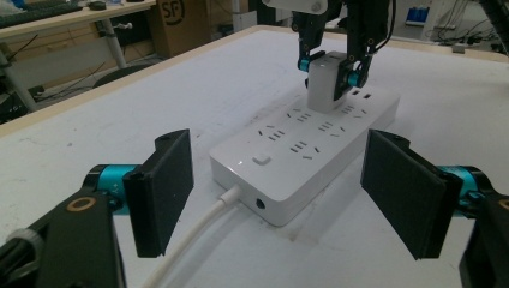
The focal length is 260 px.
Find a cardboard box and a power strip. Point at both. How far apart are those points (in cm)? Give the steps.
Cardboard box: at (177, 16), depth ≈ 237.7 cm
Power strip: at (283, 159), depth ≈ 21.6 cm
Offset across the image ≈ 139.5 cm
Depth offset = 237.7 - 21.6 = 216.1 cm
Straight-line distance = √(offset across the image² + depth offset²) = √(139.5² + 216.1²) = 257.2 cm
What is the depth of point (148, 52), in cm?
254.2
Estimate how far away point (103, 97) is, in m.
0.394
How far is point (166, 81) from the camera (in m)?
0.434
